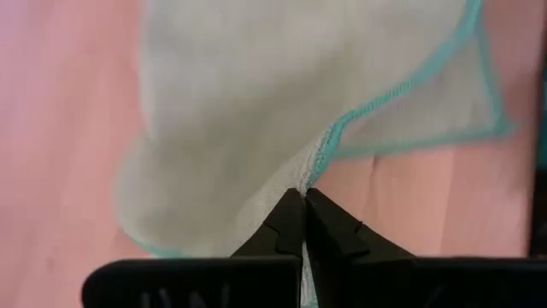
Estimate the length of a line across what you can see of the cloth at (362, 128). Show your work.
Real size: about 22.7 cm
Opposite edges: (146, 128), (507, 128)
Size in the image = 507 - 146 = 361 px
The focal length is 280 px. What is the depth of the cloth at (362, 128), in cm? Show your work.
Depth = focal length * real size / size in the image = 280 * 22.7 / 361 = 17.6 cm
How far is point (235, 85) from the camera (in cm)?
17.8
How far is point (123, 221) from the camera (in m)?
0.17
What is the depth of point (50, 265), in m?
0.16
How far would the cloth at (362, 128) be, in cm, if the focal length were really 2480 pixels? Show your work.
Depth = focal length * real size / size in the image = 2480 * 22.7 / 361 = 155.9 cm
